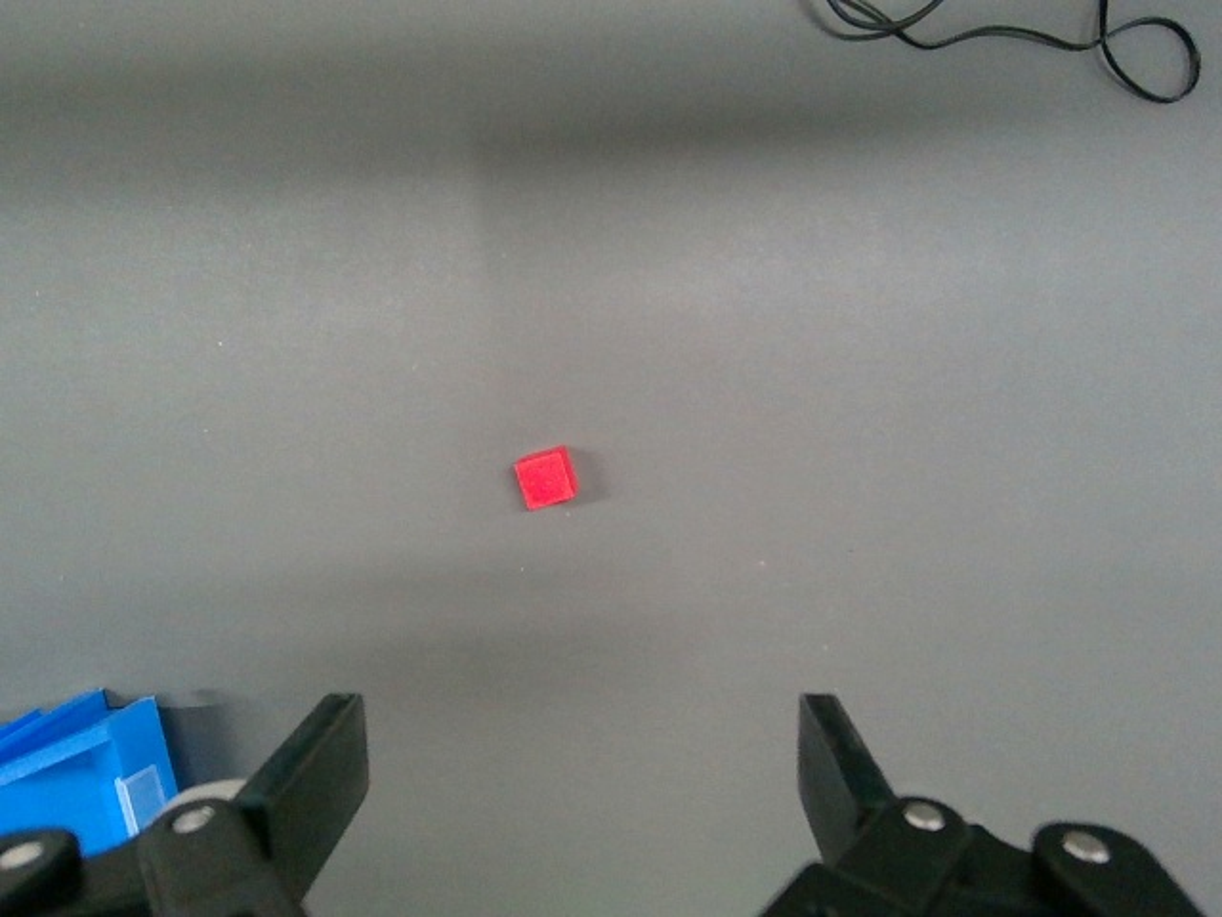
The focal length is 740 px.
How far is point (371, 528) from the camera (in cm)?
59.3
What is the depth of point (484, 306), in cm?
56.9
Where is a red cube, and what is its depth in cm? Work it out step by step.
Position in the image: (545, 472)
Endpoints: (520, 487), (572, 469)
Size in pixels = √((572 − 520)² + (487 − 469)²) = 55 px
Real size ≈ 4.3 cm
Distance from the camera = focal length × real size ÷ size in pixels = 740 × 4.3 ÷ 55 = 57.9 cm
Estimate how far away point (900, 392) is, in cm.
56.6
